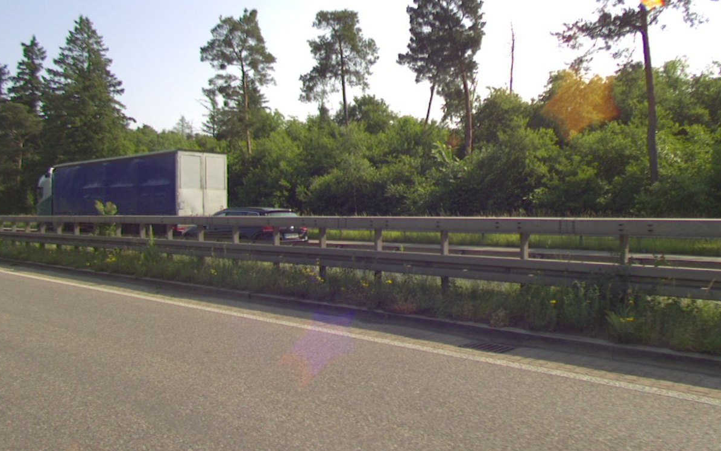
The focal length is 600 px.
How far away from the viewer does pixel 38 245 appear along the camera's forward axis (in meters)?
18.9

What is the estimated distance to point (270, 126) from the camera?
7166 cm

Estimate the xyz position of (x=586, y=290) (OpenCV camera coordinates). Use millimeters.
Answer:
(2593, 728, 6839)

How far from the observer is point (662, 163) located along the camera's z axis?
32.3m

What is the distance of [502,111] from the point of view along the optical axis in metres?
47.7

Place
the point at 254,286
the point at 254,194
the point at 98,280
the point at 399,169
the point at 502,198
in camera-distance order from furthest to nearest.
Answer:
the point at 399,169
the point at 502,198
the point at 254,194
the point at 98,280
the point at 254,286

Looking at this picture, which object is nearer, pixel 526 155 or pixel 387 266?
pixel 387 266

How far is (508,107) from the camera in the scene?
4982cm

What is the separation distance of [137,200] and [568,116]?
1253 inches

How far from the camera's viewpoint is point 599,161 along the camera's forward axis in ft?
117

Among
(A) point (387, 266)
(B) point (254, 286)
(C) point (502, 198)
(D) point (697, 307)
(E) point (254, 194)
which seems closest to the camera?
(D) point (697, 307)

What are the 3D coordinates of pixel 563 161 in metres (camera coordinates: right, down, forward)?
(11.68, -3.54, 34.07)

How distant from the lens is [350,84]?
46.0 metres

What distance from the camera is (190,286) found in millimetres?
11404

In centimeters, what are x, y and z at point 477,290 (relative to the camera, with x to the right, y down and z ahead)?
(164, 88, 841)

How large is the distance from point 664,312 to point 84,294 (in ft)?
31.8

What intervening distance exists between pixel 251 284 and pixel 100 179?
23769 millimetres

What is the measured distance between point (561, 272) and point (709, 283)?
5.30 feet

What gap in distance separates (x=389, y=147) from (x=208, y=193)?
85.9 ft

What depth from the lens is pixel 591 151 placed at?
119 feet

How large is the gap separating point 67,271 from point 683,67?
2104 inches

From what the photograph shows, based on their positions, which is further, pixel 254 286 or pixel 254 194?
pixel 254 194

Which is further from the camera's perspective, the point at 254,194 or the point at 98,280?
the point at 254,194
